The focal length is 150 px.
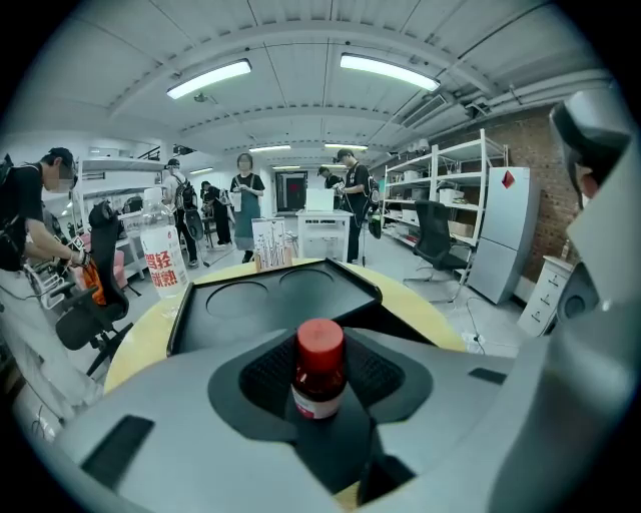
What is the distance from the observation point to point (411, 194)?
3088 millimetres

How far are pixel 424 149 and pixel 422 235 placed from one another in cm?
218.7

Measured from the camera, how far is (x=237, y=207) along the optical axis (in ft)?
5.725

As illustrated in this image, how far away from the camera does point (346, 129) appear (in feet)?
10.497

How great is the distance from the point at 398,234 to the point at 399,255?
0.820 m

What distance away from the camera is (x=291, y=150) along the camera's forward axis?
424.2cm

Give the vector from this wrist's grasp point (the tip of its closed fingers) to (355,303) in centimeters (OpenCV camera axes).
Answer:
(3.5, 0.5, 7.2)

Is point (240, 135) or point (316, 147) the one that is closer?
point (240, 135)

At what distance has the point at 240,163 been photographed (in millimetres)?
1647

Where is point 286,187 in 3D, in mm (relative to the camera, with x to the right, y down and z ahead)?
(-1115, -2283, 4700)

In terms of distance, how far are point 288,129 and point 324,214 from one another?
342.8 centimetres

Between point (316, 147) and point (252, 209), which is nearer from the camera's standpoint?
point (252, 209)

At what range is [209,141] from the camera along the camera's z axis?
2.991 m

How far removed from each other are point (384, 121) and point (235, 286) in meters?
3.897

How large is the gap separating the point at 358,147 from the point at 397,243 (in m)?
2.837

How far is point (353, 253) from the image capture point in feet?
6.964

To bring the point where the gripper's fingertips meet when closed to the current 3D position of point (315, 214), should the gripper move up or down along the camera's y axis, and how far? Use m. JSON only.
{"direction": "up", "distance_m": 0.472}

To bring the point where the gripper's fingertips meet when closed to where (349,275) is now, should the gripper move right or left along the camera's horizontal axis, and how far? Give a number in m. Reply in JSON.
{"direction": "right", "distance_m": 0.038}

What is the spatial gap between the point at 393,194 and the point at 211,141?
5296 millimetres

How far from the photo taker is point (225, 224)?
2.905m

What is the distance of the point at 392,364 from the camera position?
6.7 cm

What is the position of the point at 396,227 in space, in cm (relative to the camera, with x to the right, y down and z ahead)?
(169.8, -64.4, 316.2)

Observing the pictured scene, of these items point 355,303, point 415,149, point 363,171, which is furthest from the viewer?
point 415,149

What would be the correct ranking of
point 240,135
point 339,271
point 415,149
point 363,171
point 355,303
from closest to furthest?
point 355,303 → point 339,271 → point 363,171 → point 415,149 → point 240,135

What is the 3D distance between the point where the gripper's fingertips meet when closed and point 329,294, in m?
0.091

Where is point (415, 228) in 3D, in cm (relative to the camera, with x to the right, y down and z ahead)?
(201.9, -59.0, 289.7)

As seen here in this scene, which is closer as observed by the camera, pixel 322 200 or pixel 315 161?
pixel 322 200
